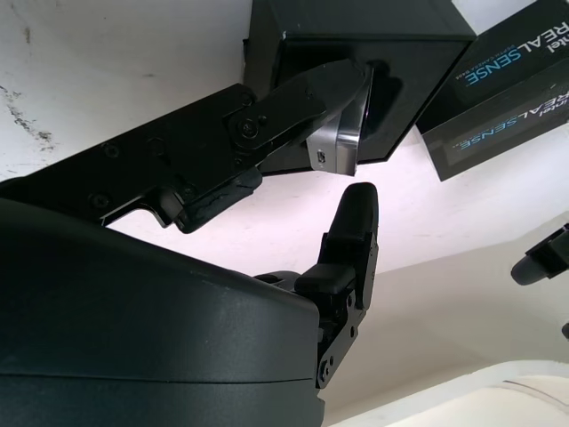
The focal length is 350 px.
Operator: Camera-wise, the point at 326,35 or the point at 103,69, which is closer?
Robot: the point at 326,35
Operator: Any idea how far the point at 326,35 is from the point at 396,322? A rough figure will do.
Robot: 0.99 m
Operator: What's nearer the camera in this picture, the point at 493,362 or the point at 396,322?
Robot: the point at 493,362
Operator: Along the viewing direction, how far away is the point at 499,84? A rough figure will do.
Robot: 0.18 m
